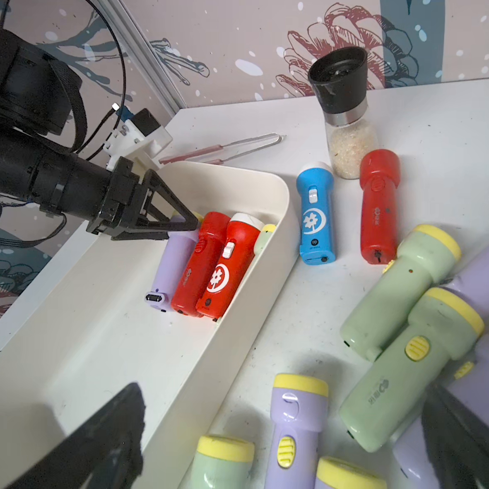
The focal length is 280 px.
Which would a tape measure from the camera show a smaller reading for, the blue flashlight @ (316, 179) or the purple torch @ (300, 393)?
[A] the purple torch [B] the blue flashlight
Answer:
A
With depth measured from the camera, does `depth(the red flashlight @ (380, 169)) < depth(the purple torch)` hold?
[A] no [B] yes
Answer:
A
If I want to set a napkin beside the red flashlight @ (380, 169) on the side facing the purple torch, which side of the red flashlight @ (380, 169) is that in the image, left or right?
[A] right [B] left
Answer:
B
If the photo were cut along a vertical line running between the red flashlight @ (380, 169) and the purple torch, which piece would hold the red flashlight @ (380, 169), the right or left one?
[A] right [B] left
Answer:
A
